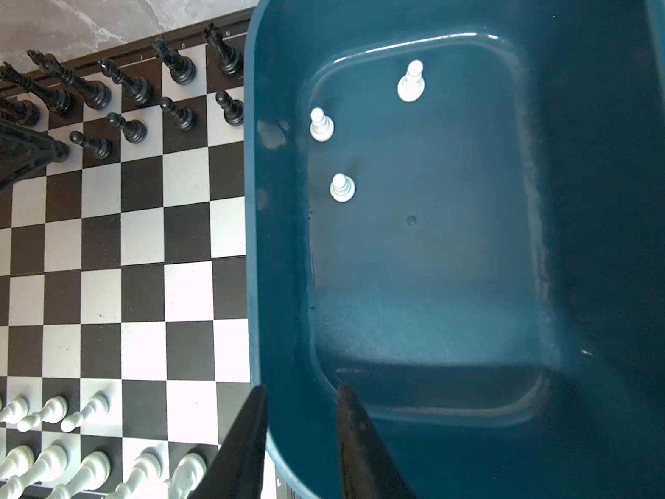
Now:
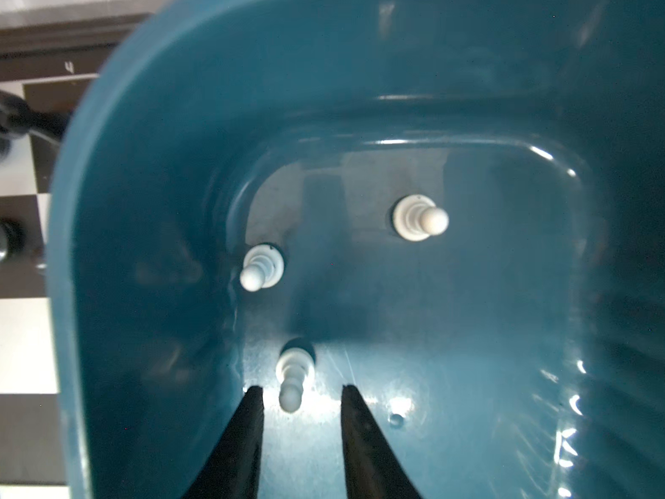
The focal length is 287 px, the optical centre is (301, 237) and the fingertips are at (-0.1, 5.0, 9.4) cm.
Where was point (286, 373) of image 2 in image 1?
[337, 189]
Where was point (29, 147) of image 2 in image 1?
[205, 71]
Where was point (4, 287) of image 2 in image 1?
[185, 144]
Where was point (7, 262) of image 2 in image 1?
[189, 130]
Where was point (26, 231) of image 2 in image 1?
[199, 113]
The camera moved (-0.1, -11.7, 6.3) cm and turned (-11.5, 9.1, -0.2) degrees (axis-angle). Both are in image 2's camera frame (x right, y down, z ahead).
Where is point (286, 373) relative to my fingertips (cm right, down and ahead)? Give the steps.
In image 1: (337, 189)
Lens distortion: small
Without the rotation = (337, 189) rotated by (11.5, -9.1, 0.2) degrees = (292, 127)
Disparity in y = 127 - 373 = -246 px
Pixels from centre = 127 - 237 = -110 px
Depth = (focal length * move down - pixels from centre * move ahead) / disparity = (287 * (-11.7) - (-110) * 6.3) / (-246) = (-3357.9 - (-693)) / (-246) = -2664.9 / (-246) = 10.8 cm
Right of the camera ~ -0.6 cm
Down from the camera ~ 4.8 cm
Offset = (right, down, depth) - fingertips = (-0.6, 4.8, 10.8) - (-0.1, 5.0, 9.4) = (-0.5, -0.2, 1.4) cm
Would closing now pinch that exact spot? maybe
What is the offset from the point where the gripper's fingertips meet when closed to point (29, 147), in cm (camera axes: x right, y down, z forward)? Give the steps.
In image 1: (205, 71)
Lens distortion: small, but non-square pixels can throw off triangulation
Depth ~ 10.0 cm
Right of the camera ~ -9.5 cm
Down from the camera ~ -2.9 cm
Offset = (right, down, depth) - fingertips = (-9.5, -2.9, 10.0) - (-0.1, 5.0, 9.4) = (-9.4, -7.9, 0.6) cm
Would closing now pinch that exact spot? no
